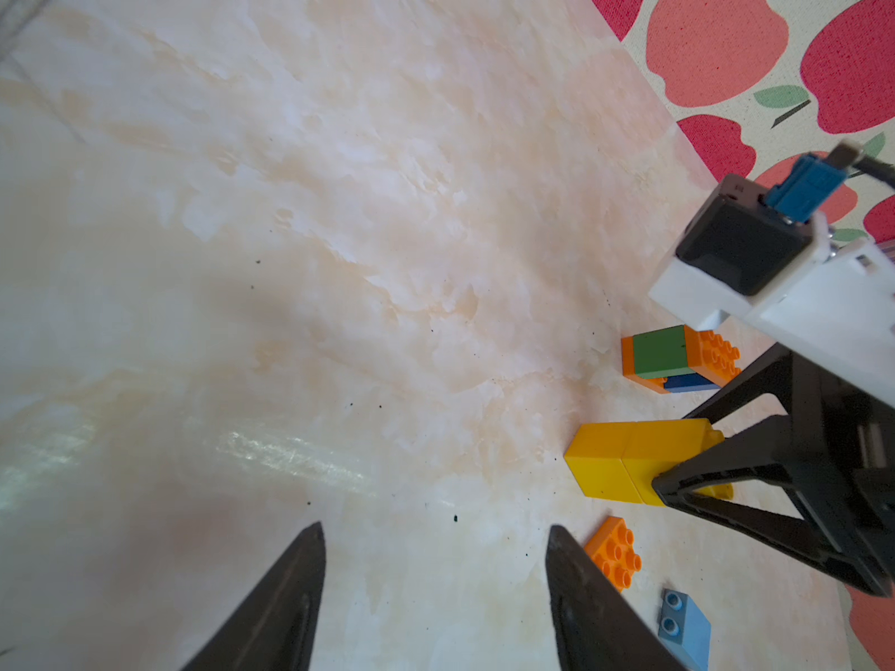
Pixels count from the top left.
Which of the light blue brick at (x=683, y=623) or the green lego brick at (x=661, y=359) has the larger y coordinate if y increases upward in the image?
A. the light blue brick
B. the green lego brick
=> B. the green lego brick
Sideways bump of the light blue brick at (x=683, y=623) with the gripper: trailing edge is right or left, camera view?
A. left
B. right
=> A. left
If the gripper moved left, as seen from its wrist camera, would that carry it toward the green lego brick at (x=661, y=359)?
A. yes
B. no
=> B. no
